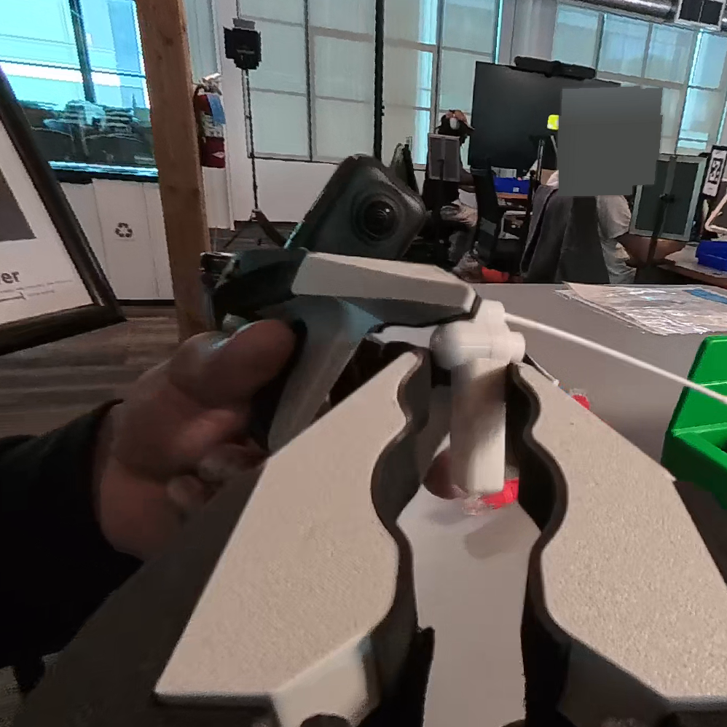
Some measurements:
Input: Which is the more faraway one, the surface at (196, 100) or the surface at (484, 322)? Answer in a sentence.
Output: The surface at (196, 100) is more distant.
Input: Quick sanity check: the surface at (231, 530) more than 20 cm out from the camera? Yes or no?
Output: No
Input: What distance separates the surface at (355, 617) from the camera (centimeters)? Answer in a sentence.
Output: The depth is 7.1 cm.
Input: How far apart, point to point, are the surface at (450, 580) and the surface at (484, 322) (centimeters)? Tell me briefly.
Output: Just about 16.7 cm.
Input: Work out how far the surface at (135, 317) is from the camera's viewpoint. (in centimeters) Answer in a sentence.
Output: The camera is 382.8 cm from the surface at (135, 317).
Input: What's the distance to the surface at (579, 373) from the camera position (centimeters)? Tell me briefly.
Output: Somewhere near 52.3 cm.
Input: How far back from the lens is the surface at (450, 580) (centimeters)? Answer in a sentence.
Output: It's 26.0 cm away.
